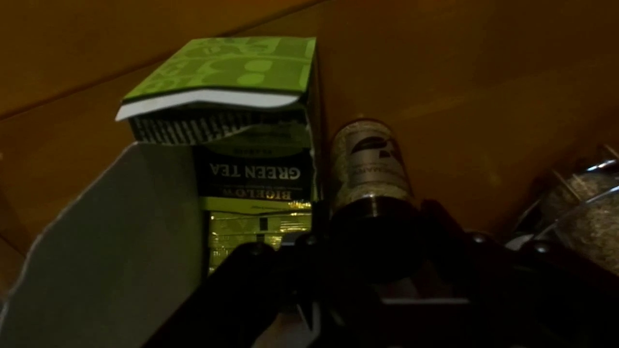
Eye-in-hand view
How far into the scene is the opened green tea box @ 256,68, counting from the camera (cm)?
13.7 cm
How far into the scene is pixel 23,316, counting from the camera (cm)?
8.7 cm
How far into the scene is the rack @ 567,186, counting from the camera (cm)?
20.1 cm
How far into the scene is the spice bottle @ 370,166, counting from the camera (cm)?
17.4 cm
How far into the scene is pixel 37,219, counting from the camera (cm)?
28.3 cm
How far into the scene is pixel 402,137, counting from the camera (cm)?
22.2 cm
